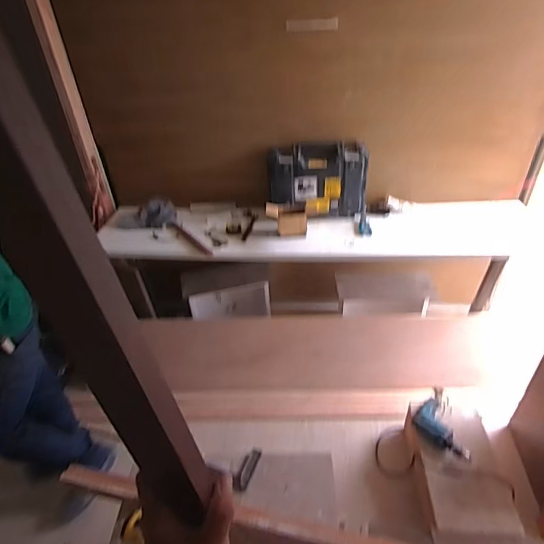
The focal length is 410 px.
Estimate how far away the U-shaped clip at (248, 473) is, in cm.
122.6
